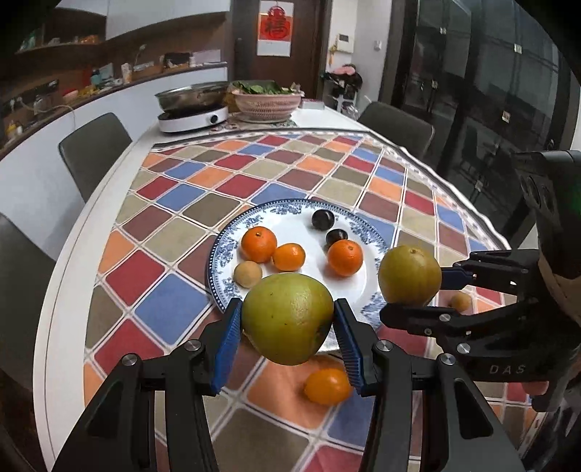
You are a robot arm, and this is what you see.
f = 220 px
**Question:** If the image were spun half a turn in its own plane, would the large green-yellow citrus fruit @ (288, 322) lie to the right or left of the small tan fruit @ (460, 301)?
**Answer:** Right.

**Question:** If the image were rotated a full 360 degrees, which side would the small tan fruit @ (460, 301) be on, right or left?
**Answer:** Right.

